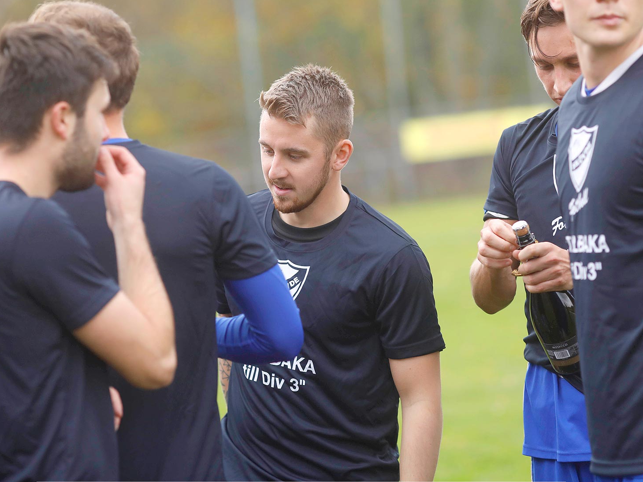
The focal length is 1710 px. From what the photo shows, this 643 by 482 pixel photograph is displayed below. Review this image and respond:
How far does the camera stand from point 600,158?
191 inches

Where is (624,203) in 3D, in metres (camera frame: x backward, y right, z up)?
(-4.74, 0.84, 0.10)

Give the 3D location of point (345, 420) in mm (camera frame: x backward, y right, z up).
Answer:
(-6604, 93, -693)

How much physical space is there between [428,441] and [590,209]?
74.9 inches

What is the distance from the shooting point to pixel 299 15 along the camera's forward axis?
6424 cm

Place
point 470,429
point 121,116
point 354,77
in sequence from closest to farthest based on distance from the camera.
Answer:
point 121,116
point 470,429
point 354,77

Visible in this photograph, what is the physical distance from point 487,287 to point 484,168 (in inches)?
1892

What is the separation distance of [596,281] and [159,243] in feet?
4.11

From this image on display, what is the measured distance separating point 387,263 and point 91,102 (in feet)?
7.76

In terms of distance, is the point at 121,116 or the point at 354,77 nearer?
the point at 121,116

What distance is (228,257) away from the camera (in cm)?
504

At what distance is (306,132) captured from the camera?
6972mm

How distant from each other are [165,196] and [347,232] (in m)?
2.13

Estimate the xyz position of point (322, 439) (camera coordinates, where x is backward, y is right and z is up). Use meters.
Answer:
(-6.59, 0.01, -0.76)

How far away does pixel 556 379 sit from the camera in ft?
22.3

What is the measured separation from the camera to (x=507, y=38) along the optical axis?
60484mm

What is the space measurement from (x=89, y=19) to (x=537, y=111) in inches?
1909

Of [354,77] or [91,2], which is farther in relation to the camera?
[354,77]

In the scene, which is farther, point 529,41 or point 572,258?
point 529,41

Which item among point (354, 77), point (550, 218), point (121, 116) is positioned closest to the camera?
point (121, 116)

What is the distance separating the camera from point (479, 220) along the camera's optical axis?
42174 millimetres

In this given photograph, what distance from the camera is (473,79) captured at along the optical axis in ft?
206

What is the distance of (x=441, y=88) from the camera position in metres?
63.1
